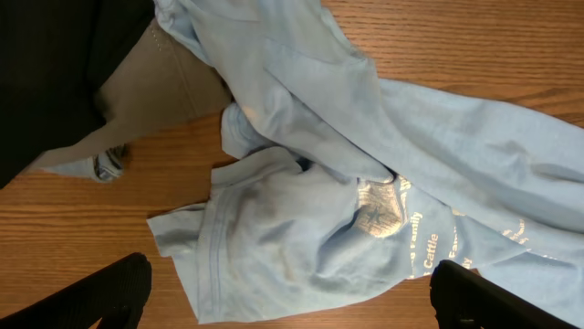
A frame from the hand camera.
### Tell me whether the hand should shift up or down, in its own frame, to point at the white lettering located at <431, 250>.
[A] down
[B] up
[A] down

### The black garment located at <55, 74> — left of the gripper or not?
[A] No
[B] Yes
[B] Yes

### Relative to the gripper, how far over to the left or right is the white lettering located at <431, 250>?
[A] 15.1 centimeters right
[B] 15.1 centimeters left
[A] 15.1 centimeters right

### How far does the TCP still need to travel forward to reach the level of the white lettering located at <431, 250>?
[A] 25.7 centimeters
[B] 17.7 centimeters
[B] 17.7 centimeters

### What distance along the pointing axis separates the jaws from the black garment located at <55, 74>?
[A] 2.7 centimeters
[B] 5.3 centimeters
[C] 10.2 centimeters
[C] 10.2 centimeters

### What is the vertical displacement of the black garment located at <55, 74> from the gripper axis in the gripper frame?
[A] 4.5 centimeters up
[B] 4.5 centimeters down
[A] 4.5 centimeters up

